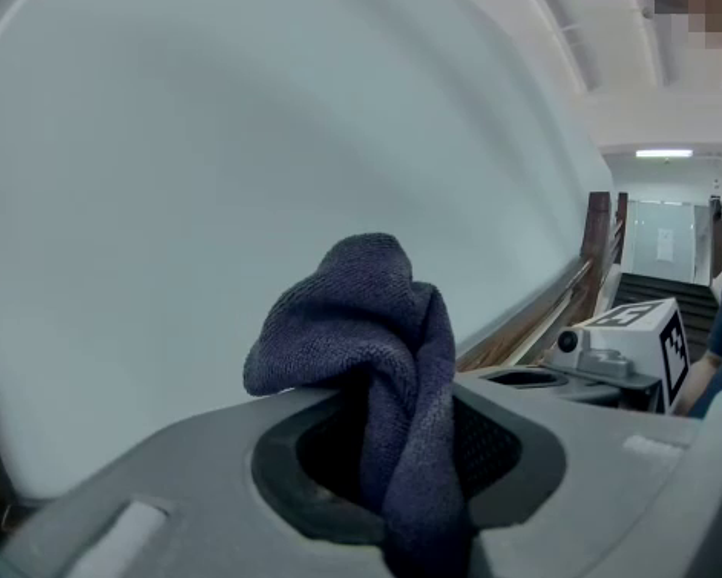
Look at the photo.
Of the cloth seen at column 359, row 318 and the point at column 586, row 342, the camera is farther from the point at column 586, row 342.
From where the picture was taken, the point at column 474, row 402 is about 0.070 m away.
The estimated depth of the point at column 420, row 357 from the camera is 0.087 m.
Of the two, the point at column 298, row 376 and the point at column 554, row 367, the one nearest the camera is the point at column 298, row 376.
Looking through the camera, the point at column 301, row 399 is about 0.081 m away.
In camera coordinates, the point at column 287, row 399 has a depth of 0.081 m.
